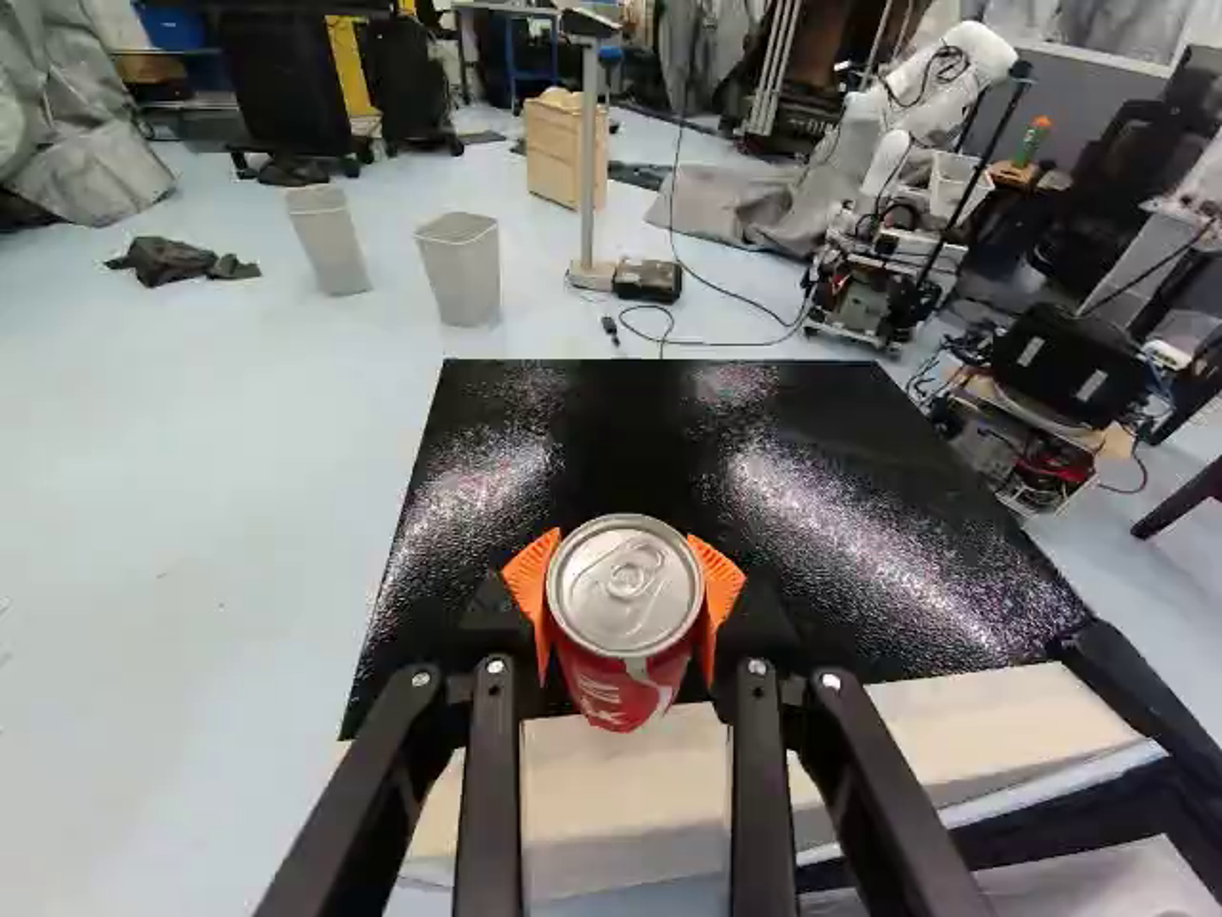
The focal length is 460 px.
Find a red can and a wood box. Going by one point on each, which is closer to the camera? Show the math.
Red can: pixel (625, 577), depth ≈ 16.7 cm
Wood box: pixel (554, 115), depth ≈ 282.7 cm
Compare the depths: 16.7 < 282.7
Answer: red can
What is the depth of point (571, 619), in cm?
15.6
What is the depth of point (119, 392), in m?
1.54
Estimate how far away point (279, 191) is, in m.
3.04
